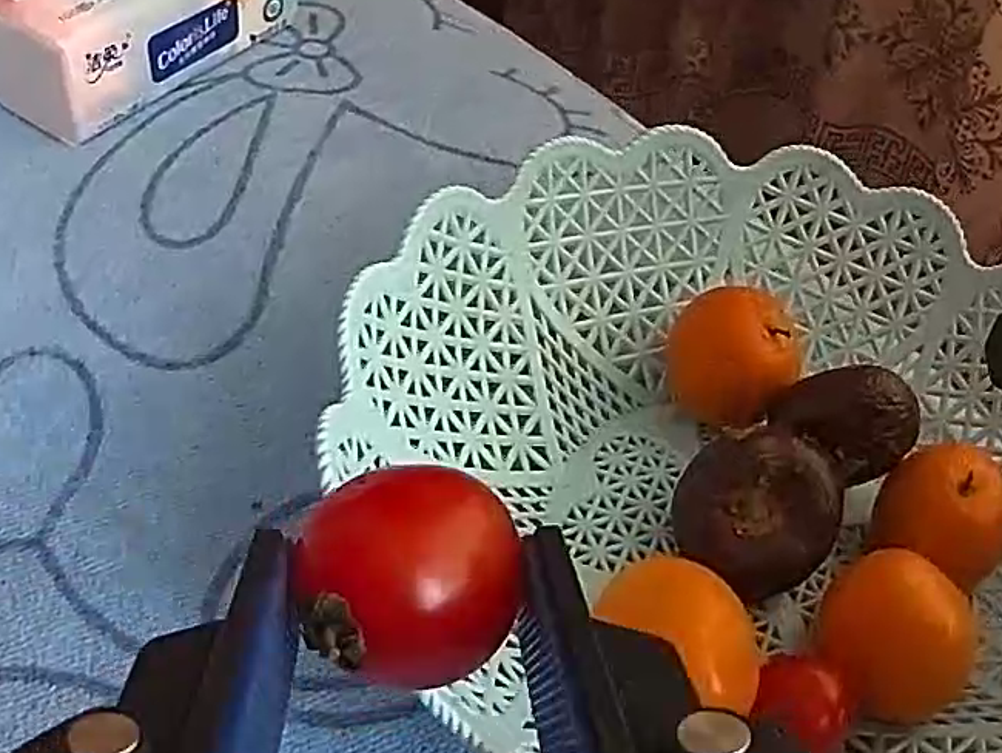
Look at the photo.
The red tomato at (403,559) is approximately 2.8 centimeters in width.
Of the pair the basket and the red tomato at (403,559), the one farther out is the basket.
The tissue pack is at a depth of 33.6 centimeters.
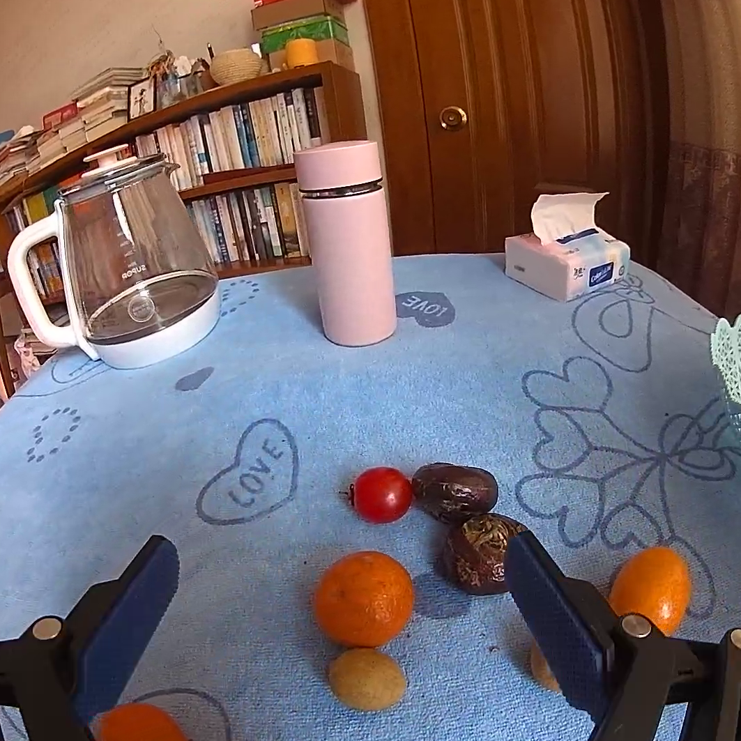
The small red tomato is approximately 3.1 centimeters in width.
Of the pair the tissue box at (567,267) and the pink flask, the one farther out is the tissue box.
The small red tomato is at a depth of 20.3 centimeters.
